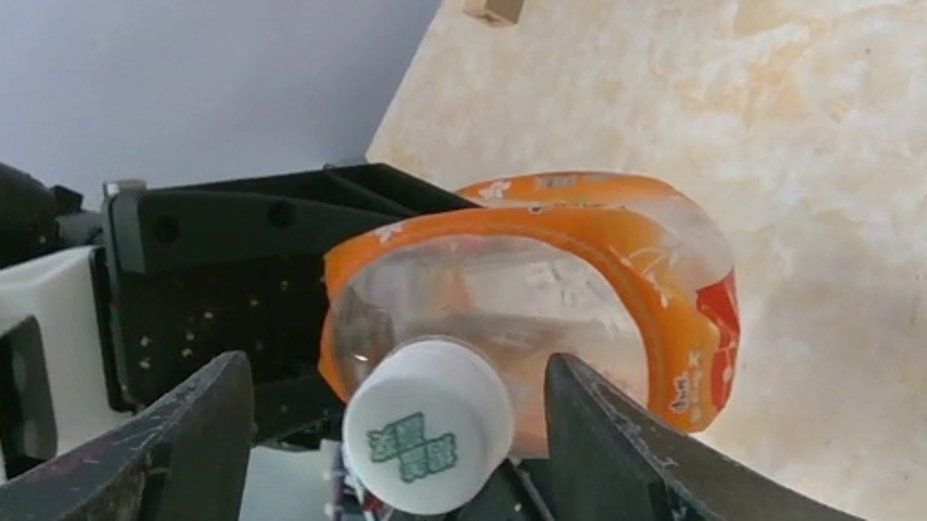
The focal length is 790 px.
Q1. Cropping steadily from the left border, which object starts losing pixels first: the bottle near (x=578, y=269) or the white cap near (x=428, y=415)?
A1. the white cap

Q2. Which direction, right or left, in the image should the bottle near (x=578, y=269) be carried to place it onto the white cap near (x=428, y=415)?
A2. left

